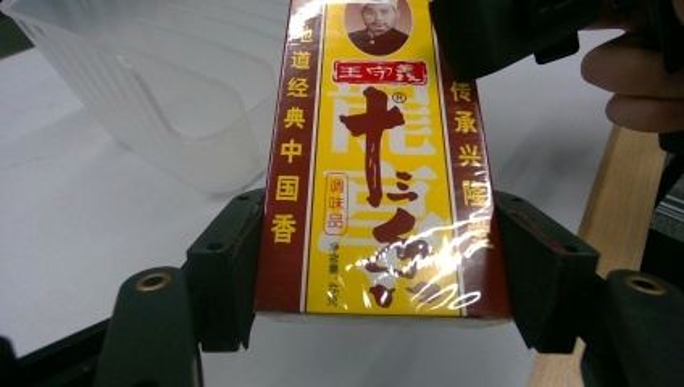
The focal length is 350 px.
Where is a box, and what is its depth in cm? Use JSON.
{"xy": [381, 247], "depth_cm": 7.7}
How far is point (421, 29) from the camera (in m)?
0.101
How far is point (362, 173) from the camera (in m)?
0.083
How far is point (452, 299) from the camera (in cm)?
7.3
